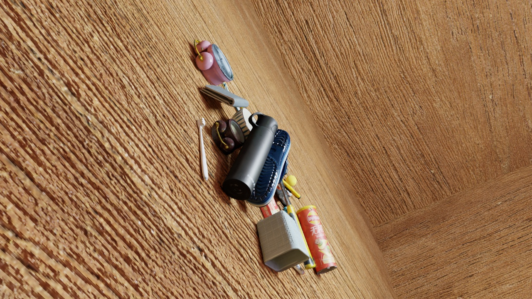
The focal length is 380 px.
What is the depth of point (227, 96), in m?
1.024
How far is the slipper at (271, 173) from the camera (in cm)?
98.9
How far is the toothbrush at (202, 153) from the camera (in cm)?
83.3
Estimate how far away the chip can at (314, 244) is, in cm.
126.3
